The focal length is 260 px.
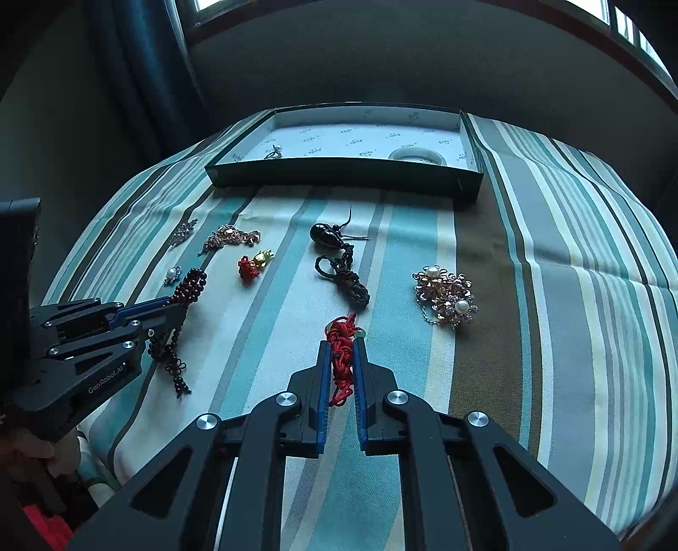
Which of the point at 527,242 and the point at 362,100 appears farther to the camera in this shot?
the point at 362,100

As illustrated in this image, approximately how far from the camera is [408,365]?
0.151 meters

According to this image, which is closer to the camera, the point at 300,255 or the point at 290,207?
the point at 300,255

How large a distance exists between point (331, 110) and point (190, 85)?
2.349 feet

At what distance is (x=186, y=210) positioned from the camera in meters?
0.285

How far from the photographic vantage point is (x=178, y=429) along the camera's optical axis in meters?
0.136

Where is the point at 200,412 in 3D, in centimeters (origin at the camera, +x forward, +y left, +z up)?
(14.4, 9.8, -8.9)

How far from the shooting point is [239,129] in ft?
1.672

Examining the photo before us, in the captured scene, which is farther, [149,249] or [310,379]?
[149,249]

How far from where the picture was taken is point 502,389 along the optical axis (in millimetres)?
129

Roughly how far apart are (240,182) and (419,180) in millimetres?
215

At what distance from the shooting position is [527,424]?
0.112 meters

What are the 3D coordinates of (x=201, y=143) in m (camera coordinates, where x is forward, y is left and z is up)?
(0.529, 0.364, 0.366)

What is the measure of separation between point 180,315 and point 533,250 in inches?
11.70

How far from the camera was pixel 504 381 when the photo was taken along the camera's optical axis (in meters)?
0.131

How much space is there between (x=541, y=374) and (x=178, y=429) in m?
0.255

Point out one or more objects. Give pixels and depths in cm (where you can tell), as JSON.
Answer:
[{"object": "red knotted cord", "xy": [339, 328]}, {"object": "beads", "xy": [169, 360], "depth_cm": 16.2}]

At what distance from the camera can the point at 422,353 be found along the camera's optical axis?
0.153 meters
